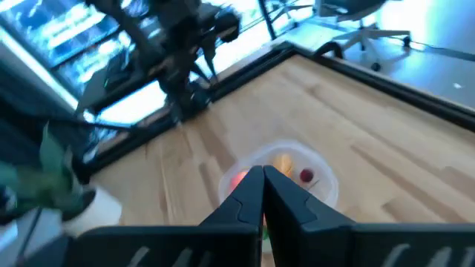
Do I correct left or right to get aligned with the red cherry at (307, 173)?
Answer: Right.
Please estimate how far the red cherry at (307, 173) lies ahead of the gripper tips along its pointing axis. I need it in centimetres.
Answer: Around 25.4 centimetres.
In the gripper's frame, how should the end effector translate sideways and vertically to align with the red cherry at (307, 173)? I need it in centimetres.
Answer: 9.9 centimetres right, 14.2 centimetres down.
